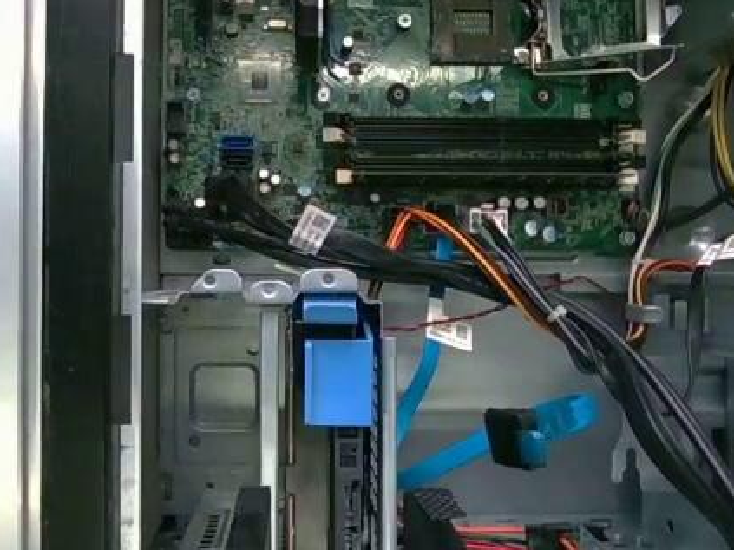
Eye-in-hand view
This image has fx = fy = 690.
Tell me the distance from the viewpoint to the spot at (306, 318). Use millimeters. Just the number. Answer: 207
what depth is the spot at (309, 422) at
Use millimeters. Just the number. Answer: 209
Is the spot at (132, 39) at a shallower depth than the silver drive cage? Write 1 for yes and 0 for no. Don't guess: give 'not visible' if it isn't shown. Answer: 1
